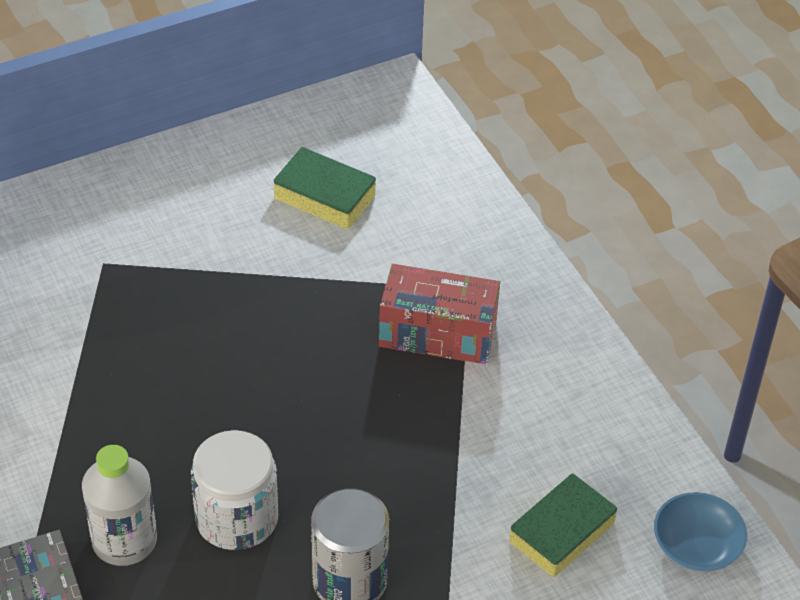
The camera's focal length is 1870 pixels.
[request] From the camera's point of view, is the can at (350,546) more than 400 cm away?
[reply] no
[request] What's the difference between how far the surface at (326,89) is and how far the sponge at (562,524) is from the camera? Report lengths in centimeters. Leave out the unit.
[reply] 46
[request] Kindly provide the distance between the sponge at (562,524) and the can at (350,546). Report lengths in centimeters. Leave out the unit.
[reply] 24
